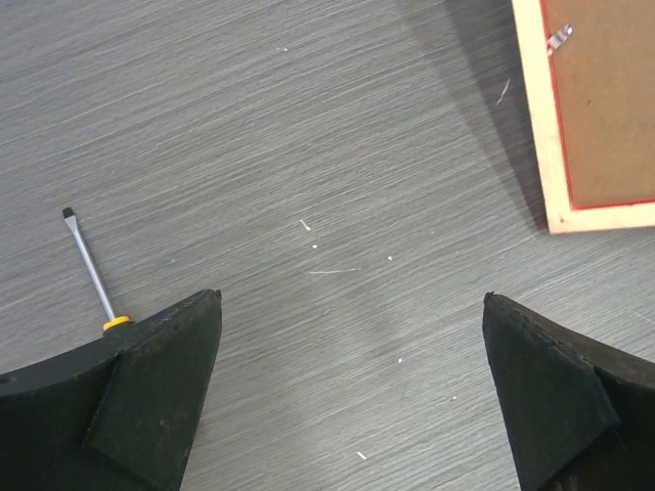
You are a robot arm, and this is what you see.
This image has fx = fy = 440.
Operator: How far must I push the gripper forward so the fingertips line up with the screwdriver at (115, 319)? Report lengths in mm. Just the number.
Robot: 78
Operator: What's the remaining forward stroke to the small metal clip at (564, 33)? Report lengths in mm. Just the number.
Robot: 188
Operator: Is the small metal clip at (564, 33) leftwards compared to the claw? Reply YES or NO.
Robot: NO
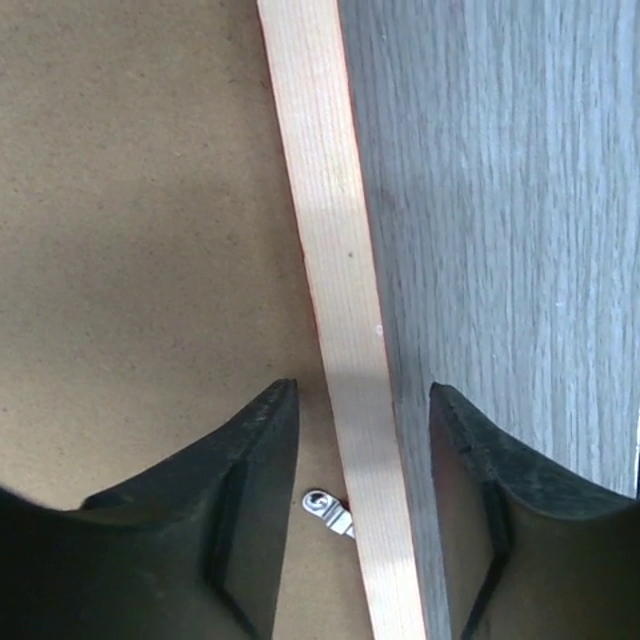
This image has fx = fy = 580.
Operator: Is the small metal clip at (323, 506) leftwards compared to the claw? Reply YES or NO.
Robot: YES
